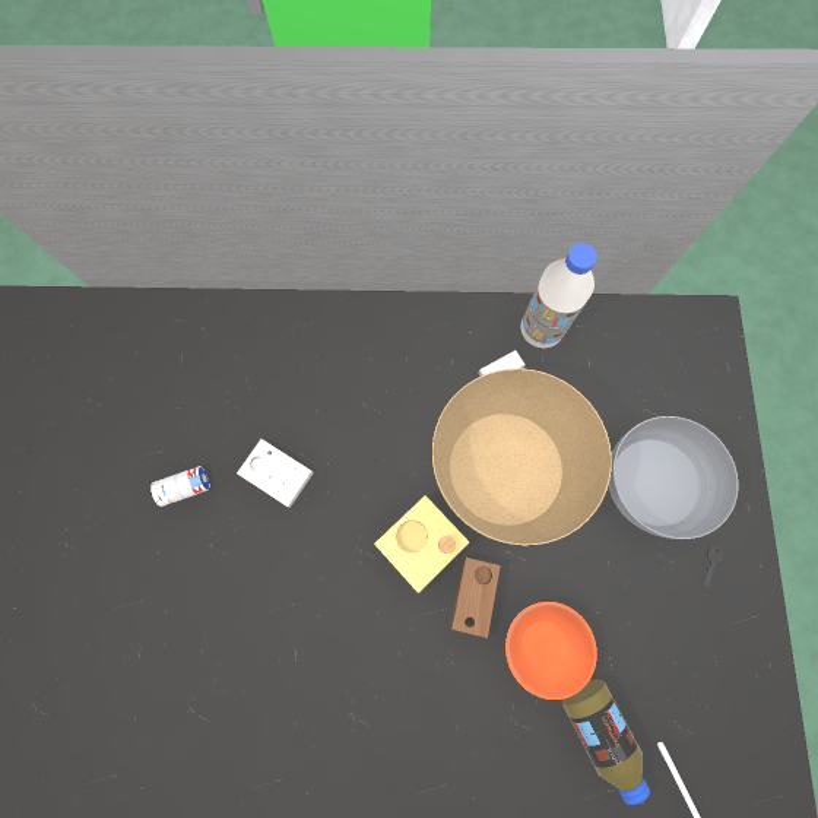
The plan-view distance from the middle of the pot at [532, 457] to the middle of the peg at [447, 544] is 5.0 inches.
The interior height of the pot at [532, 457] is 4.3 inches.
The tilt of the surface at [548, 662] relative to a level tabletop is 1°.
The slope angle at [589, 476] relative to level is 77°.
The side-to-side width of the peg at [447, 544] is 0.8 inches.
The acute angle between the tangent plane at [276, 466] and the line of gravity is 90°.
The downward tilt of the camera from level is 75°.
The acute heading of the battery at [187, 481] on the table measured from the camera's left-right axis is 20°.
